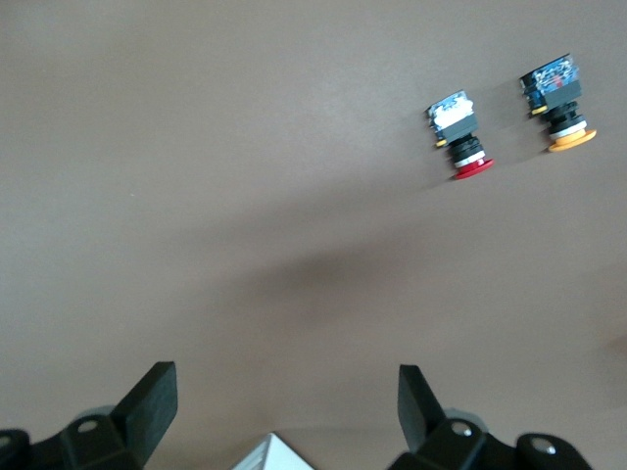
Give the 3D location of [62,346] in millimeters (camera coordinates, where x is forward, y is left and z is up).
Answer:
(471, 318, -138)

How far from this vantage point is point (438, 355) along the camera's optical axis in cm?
43.4

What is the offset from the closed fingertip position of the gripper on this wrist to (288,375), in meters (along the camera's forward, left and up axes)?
(0.291, 0.022, -0.107)

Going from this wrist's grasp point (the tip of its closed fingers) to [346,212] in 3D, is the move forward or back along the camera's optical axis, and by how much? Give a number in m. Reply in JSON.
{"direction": "forward", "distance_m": 0.243}

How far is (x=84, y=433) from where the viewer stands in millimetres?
104

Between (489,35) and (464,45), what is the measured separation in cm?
2.4

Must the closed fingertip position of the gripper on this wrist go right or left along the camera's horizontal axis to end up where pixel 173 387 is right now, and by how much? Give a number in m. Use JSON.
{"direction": "left", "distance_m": 0.046}

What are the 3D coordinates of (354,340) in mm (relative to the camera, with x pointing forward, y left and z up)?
(438, -44, -120)

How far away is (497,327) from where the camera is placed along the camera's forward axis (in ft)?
1.383

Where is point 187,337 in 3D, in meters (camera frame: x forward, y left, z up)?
(0.454, 0.154, -0.121)

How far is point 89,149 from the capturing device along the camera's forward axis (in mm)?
414

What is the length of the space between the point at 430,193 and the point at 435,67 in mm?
124

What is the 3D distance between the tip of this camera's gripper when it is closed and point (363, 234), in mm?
262

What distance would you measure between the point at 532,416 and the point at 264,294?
346 mm

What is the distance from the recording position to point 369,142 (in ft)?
1.279

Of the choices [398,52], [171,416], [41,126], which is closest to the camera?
[171,416]

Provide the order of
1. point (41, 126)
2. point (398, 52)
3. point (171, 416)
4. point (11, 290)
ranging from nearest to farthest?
point (171, 416), point (398, 52), point (41, 126), point (11, 290)

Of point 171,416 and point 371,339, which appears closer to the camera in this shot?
point 171,416

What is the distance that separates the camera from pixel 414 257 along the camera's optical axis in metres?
0.412

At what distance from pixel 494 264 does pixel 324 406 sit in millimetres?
259

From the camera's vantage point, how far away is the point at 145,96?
0.398 meters

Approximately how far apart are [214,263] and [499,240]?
1.027 feet

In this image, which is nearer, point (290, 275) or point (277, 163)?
point (277, 163)

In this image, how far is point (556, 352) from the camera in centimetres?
42.2

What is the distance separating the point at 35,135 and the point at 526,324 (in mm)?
583

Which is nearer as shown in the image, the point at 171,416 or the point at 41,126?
the point at 171,416

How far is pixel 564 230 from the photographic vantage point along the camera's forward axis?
39.3cm
